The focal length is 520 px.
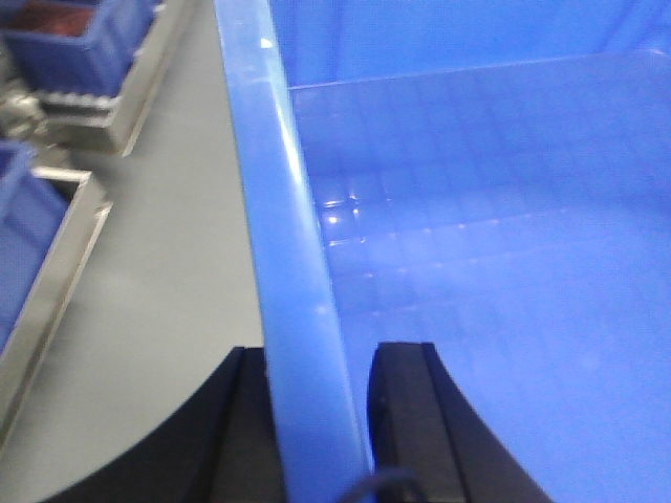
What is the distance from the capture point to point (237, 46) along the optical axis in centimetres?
14.0

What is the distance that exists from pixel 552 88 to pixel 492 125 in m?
0.114

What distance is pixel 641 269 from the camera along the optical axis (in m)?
0.302

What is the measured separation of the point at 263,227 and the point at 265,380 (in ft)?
0.109

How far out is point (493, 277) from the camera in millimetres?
273

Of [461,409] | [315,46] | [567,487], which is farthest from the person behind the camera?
[315,46]

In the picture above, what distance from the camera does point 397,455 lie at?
77 millimetres

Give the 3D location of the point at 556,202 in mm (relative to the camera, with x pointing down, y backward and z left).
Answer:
(-15, -298, -133)

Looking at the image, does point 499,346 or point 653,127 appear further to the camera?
point 653,127

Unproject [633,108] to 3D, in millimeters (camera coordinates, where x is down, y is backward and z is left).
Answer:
(-96, -419, -249)

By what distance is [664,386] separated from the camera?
261mm

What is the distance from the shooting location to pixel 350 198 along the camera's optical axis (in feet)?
1.035

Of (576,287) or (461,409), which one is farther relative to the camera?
(576,287)

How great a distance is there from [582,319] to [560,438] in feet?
0.213

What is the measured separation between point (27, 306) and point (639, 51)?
3.262 ft

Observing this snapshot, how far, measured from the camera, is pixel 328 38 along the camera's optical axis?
320mm

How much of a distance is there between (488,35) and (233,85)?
283 millimetres

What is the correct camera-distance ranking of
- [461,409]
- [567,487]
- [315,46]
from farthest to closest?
[315,46] > [567,487] > [461,409]

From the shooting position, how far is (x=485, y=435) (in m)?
0.081

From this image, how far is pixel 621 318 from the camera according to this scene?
0.936ft

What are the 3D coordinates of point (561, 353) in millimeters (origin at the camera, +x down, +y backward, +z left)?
(63, -265, -121)

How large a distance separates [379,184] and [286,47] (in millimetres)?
100

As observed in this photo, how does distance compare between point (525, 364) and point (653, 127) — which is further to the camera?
point (653, 127)
